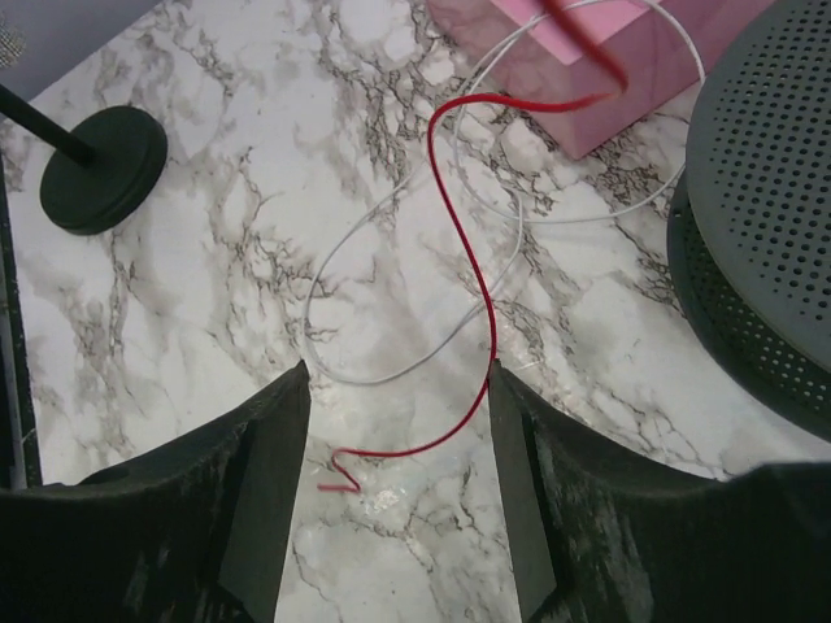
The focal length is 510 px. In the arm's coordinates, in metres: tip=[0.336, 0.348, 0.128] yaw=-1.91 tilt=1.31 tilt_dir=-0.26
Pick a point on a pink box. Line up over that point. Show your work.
Pink box: pixel (543, 70)
Spot straight below the gripper: (473, 445)
Error right in the image ≈ 0.055 m
Error up in the image ≈ 0.162 m
Image right, in the arm's axes = (cos(yaw), sin(yaw)) = (cos(-1.91), sin(-1.91)) = (-0.333, -0.943)
Image up, in the arm's axes = (-sin(yaw), cos(yaw)) = (0.943, -0.333)
Move = error right · image right + error up · image up = 0.055 · (-0.333, -0.943) + 0.162 · (0.943, -0.333) = (0.134, -0.106) m
New position = tip + move = (0.336, 0.348) + (0.134, -0.106) = (0.470, 0.242) m
Length of the move = √(0.134² + (-0.106)²) = 0.171 m
Lined up to begin with (within 0.02 m)? 0.171 ≥ 0.02, so no
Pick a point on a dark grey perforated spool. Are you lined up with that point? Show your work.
Dark grey perforated spool: pixel (760, 129)
Spot straight below the gripper: (473, 445)
Error right in the image ≈ 0.128 m
Error up in the image ≈ 0.096 m
Image right, in the arm's axes = (cos(yaw), sin(yaw)) = (cos(-1.91), sin(-1.91)) = (-0.333, -0.943)
Image up, in the arm's axes = (-sin(yaw), cos(yaw)) = (0.943, -0.333)
Move = error right · image right + error up · image up = 0.128 · (-0.333, -0.943) + 0.096 · (0.943, -0.333) = (0.048, -0.153) m
New position = tip + move = (0.336, 0.348) + (0.048, -0.153) = (0.384, 0.195) m
Length of the move = √(0.048² + (-0.153)²) = 0.160 m
Lined up (within 0.02 m)? 0.160 ≥ 0.02, so no
